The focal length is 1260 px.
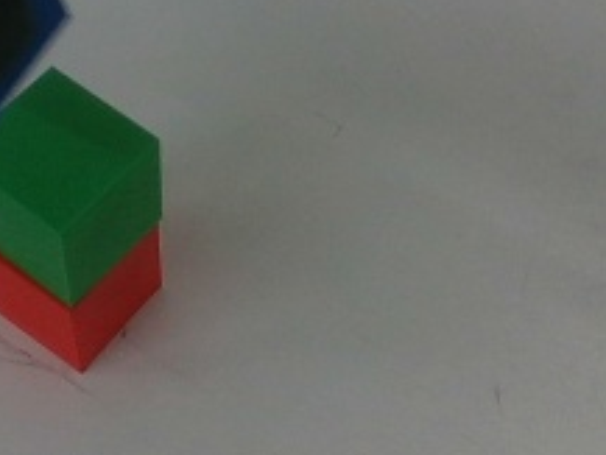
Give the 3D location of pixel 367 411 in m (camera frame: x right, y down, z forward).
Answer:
(0.024, 0.070, 0.491)

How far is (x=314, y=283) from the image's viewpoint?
519 mm

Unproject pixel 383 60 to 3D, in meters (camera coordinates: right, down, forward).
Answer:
(0.037, -0.077, 0.585)

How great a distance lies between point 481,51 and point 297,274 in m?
0.151

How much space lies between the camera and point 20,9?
31.9 cm

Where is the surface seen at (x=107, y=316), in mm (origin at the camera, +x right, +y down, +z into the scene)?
(-74, 34, 477)

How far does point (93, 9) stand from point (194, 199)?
0.381 feet

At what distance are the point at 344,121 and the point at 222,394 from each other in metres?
0.143

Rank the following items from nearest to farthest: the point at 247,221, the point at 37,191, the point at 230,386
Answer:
the point at 37,191 → the point at 230,386 → the point at 247,221

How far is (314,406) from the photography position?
49.0cm

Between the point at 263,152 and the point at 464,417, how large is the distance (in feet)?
0.470

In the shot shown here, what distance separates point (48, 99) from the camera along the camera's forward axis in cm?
42.0

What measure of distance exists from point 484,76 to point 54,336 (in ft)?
0.771

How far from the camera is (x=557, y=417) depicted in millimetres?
496

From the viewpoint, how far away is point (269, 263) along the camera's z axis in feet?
1.712

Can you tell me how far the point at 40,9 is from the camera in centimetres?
33.0

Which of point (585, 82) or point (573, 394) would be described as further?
point (585, 82)

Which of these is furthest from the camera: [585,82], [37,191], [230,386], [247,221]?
[585,82]

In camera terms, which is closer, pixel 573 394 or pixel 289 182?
pixel 573 394

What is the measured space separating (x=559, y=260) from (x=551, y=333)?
3.5 centimetres

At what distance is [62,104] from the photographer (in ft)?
1.375

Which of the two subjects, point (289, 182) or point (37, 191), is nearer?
point (37, 191)

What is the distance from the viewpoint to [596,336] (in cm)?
51.6
